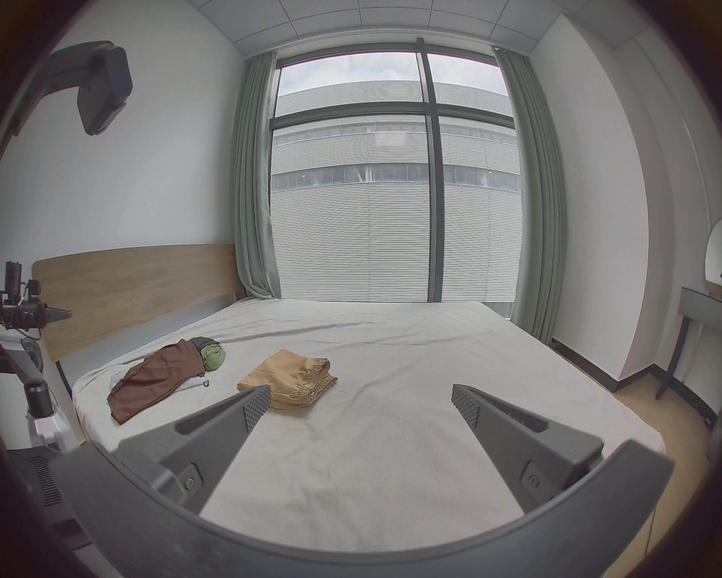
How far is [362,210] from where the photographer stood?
147.2 cm

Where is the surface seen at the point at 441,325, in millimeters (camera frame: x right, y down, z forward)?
(427, 188, 975)

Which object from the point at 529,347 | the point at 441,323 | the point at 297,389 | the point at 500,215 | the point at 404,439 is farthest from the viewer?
the point at 500,215

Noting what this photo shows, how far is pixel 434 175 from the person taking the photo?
127.5 centimetres

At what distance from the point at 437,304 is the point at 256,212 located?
5.153ft

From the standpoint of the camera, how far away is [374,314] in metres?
1.177

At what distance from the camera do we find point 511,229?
1.281 m

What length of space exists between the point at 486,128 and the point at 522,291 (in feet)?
4.635

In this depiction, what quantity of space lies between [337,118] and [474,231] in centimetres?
148.2

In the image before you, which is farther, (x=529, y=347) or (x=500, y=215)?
(x=500, y=215)

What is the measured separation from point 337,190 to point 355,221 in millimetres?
295

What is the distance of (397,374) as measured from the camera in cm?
59.6

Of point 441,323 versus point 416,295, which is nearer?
point 441,323

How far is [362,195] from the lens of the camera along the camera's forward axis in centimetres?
144.9

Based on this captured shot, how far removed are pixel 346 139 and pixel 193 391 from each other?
1854mm

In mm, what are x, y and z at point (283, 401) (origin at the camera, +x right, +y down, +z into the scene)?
(-200, 290, 447)

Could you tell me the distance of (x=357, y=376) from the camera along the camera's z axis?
591 millimetres

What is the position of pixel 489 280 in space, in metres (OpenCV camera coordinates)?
(1.033, -0.072, 1.390)

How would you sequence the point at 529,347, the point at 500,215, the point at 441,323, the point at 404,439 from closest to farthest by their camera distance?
the point at 404,439
the point at 529,347
the point at 441,323
the point at 500,215

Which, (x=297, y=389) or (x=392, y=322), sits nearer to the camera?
(x=297, y=389)

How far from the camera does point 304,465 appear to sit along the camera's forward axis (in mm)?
295

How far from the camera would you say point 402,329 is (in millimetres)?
952

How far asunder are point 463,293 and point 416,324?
0.693 meters
